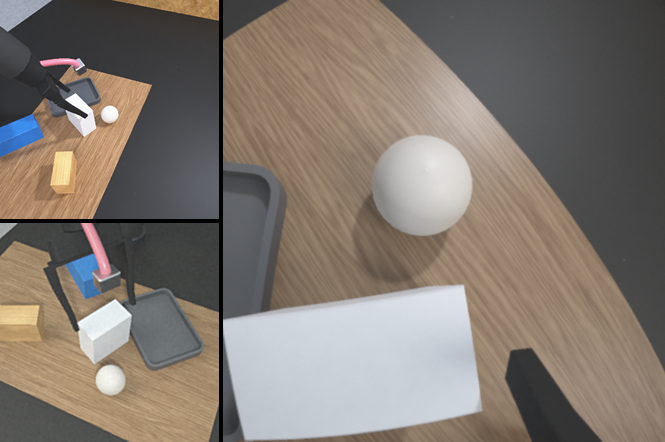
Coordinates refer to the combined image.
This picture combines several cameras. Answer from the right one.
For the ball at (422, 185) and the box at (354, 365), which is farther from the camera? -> ball
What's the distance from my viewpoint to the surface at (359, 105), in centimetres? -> 22.7
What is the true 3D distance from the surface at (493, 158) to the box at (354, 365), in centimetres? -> 16.5
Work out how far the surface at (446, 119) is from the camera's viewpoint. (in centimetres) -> 23.5
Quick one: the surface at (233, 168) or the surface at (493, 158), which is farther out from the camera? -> surface at (493, 158)
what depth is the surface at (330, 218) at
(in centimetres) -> 21.0
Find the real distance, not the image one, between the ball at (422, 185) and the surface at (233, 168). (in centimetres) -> 11.7
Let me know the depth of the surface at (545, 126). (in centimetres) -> 24.9
